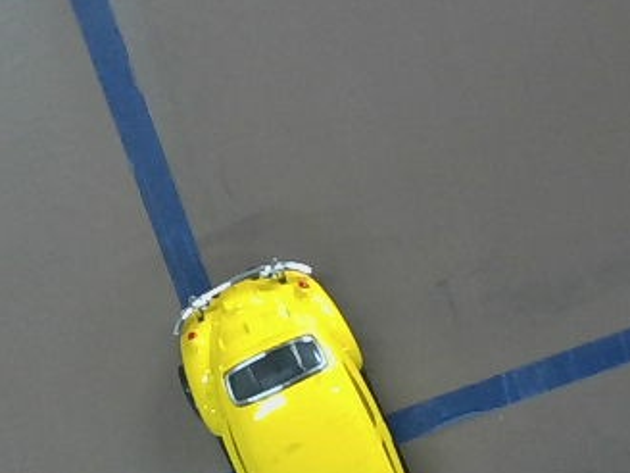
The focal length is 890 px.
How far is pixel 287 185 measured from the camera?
255 mm

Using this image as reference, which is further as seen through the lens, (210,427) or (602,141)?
(602,141)

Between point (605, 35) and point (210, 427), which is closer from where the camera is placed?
point (210, 427)

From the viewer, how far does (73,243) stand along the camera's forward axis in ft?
0.816

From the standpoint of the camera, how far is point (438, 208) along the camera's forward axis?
0.260m

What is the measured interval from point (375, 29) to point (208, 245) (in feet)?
0.249

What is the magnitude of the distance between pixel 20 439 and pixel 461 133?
15.5 cm

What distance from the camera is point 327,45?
0.830 ft

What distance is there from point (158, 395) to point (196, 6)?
0.361 feet

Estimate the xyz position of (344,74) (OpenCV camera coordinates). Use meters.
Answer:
(0.008, -0.045, 0.254)

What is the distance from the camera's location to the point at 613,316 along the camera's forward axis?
0.268 meters

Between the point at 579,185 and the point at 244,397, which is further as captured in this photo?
the point at 579,185

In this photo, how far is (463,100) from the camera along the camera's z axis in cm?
25.9

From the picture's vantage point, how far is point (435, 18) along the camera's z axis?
256 millimetres

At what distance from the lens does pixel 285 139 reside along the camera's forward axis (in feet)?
0.832

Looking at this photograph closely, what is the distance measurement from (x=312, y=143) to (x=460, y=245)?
52mm

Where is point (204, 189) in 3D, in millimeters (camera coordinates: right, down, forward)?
(-31, -13, 252)

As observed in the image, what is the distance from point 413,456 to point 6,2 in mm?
174

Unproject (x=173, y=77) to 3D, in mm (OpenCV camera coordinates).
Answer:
(-39, -44, 249)

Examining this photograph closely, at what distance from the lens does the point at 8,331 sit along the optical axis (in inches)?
9.77

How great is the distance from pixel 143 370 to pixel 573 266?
12.9 centimetres
